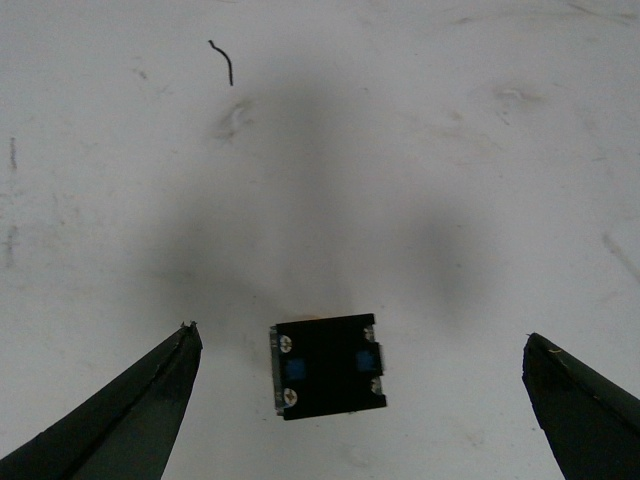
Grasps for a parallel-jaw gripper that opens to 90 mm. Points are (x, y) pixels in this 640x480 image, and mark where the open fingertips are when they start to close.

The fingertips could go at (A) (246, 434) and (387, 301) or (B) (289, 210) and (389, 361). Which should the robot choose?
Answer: A

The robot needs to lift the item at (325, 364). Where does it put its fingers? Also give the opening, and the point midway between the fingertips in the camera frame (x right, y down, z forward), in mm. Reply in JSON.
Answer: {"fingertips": [[243, 370], [393, 359]], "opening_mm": 58, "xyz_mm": [0, 46, 152]}

